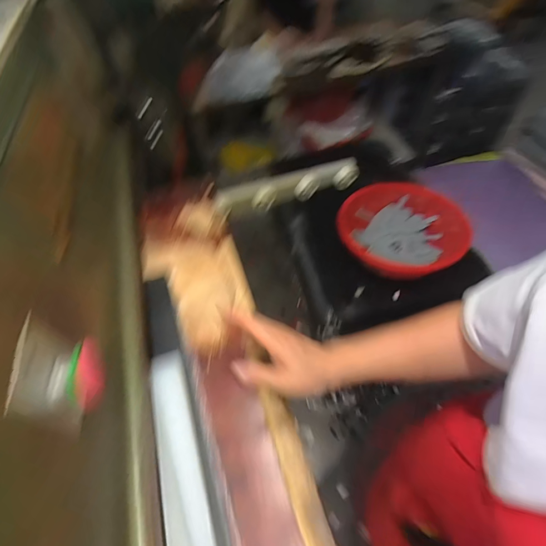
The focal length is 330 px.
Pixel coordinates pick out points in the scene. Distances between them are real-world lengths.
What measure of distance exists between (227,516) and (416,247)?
0.97 m

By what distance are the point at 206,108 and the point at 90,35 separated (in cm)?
64.4

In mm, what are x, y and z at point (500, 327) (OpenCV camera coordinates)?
(190, 45, 275)

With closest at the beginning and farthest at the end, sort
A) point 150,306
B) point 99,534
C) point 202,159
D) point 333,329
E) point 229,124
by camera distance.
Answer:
1. point 99,534
2. point 150,306
3. point 333,329
4. point 229,124
5. point 202,159

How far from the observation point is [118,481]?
37.1 centimetres

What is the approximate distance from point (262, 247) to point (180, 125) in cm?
67.4

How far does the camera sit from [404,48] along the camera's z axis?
1358 mm

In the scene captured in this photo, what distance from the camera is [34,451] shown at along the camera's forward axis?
25.2 cm

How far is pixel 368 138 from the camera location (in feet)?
5.30

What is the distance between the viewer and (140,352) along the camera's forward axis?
45.9 centimetres

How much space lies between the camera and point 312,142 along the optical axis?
174.8 cm

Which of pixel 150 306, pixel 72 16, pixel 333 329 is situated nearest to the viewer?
pixel 150 306

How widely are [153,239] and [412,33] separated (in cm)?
144.4

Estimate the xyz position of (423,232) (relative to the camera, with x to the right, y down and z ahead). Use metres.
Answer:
(0.520, -0.139, 1.135)

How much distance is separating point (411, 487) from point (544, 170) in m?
1.42

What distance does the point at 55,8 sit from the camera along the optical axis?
0.56 meters

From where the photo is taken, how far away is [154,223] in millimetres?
671

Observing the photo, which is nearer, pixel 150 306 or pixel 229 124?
pixel 150 306

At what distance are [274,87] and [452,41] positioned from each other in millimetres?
870

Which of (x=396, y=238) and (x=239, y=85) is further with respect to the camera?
(x=239, y=85)

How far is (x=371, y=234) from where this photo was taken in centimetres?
117.1

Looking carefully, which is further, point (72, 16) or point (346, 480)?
point (346, 480)

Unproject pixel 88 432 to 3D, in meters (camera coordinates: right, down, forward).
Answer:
(-0.213, 0.183, 0.378)
